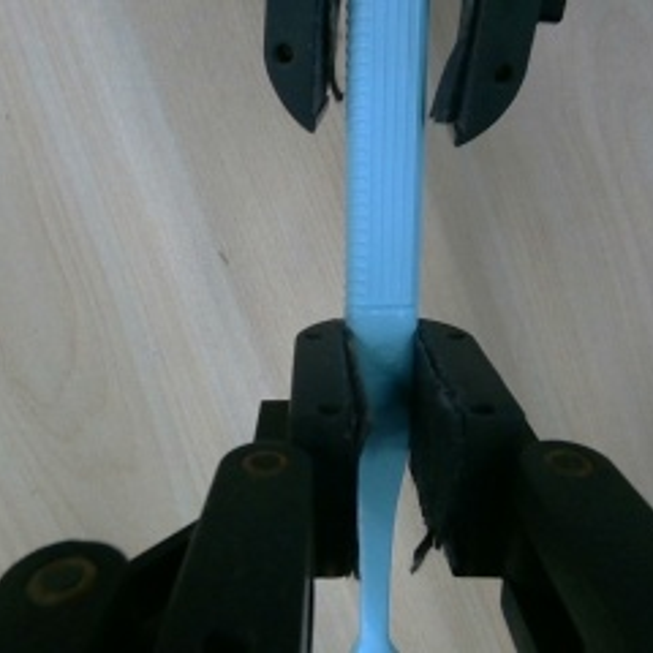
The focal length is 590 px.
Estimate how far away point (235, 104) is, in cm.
17.5
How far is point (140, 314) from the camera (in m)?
0.19
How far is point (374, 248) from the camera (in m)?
0.09
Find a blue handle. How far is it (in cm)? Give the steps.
Pixel: (382, 191)
Edges: (345, 325), (413, 327)
Apparent size = √((413 - 345)² + (327 - 325)²) = 68 px
Physical size ≈ 1.0 cm
Depth = focal length × physical size / apparent size = 590 × 1.0 / 68 = 8.7 cm
